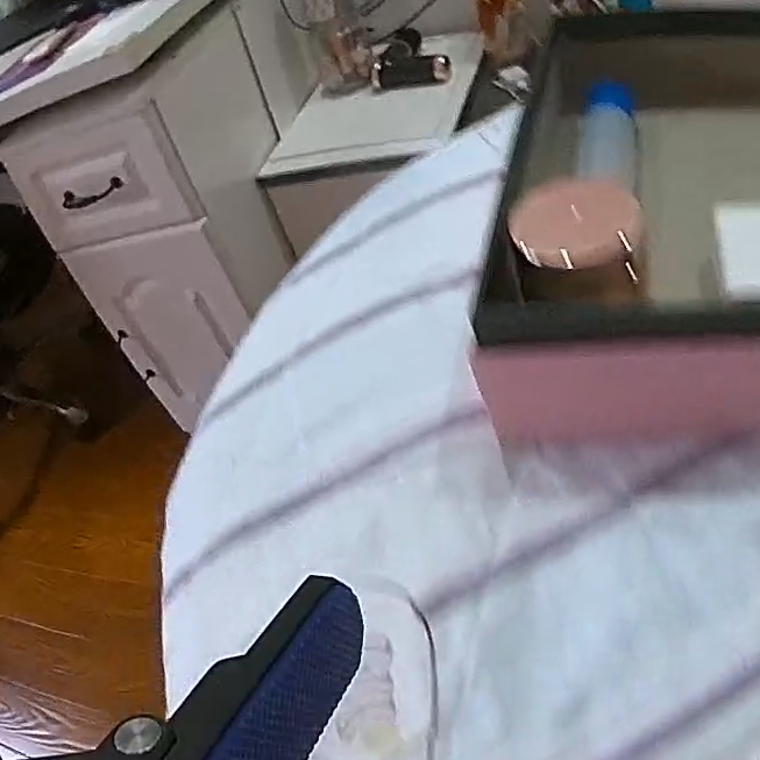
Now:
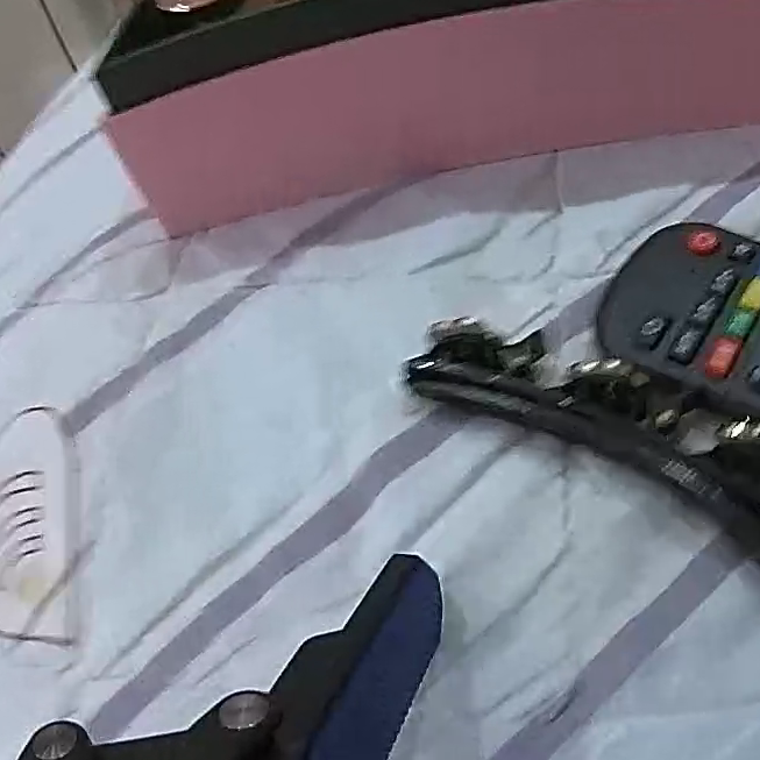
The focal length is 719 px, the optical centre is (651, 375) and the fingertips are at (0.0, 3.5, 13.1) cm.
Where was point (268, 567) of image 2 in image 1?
out of view
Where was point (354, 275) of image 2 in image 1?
[689, 532]
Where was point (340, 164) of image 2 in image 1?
[666, 422]
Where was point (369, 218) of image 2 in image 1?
[697, 479]
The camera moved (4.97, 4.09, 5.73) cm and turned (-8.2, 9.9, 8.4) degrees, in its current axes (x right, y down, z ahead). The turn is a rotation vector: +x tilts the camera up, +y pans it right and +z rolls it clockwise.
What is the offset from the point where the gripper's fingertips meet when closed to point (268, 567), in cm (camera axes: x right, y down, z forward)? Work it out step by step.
Same point in image 1: out of view, so can't triangulate
Depth by eye ≈ 12.1 cm
Right of the camera ≈ -7.4 cm
Down from the camera ≈ 3.7 cm
From the fingertips = (right, down, depth) - fingertips = (-7.4, 3.7, 12.1) - (0.0, 3.5, 13.1) = (-7.4, 0.2, -1.0) cm
Would closing now pinch that exact spot? no
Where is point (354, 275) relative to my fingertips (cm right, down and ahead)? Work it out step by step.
Same point in image 1: (689, 532)
Lens distortion: too large to triangulate
Depth by eye ≈ 16.1 cm
Right of the camera ≈ -7.1 cm
Down from the camera ≈ -2.4 cm
From the fingertips = (right, down, depth) - fingertips = (-7.1, -2.4, 16.1) - (0.0, 3.5, 13.1) = (-7.1, -5.9, 3.0) cm
Would closing now pinch that exact spot? no
